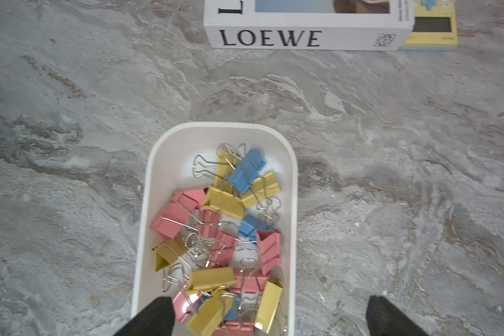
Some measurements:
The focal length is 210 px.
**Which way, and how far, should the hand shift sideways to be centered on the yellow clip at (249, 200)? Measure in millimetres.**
left by 31 mm

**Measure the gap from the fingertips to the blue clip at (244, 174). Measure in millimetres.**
195 mm

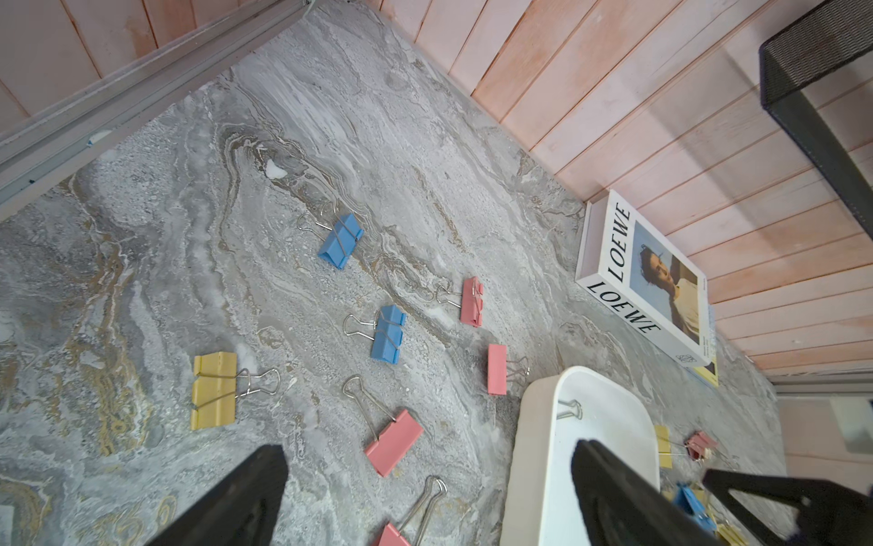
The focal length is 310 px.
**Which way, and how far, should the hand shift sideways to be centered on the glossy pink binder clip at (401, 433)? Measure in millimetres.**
left by 25 mm

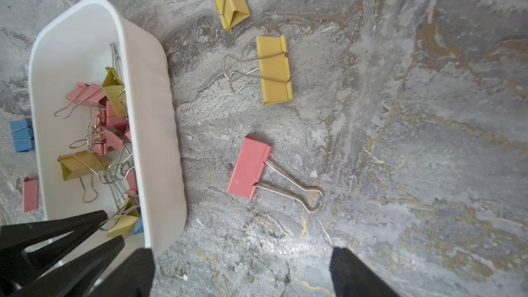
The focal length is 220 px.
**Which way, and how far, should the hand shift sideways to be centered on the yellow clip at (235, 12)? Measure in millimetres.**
left by 9 mm

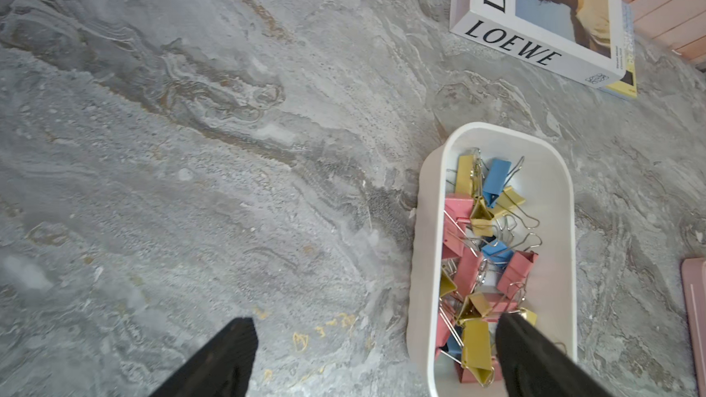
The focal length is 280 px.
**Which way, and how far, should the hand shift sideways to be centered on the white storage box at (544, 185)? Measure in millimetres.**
right by 185 mm

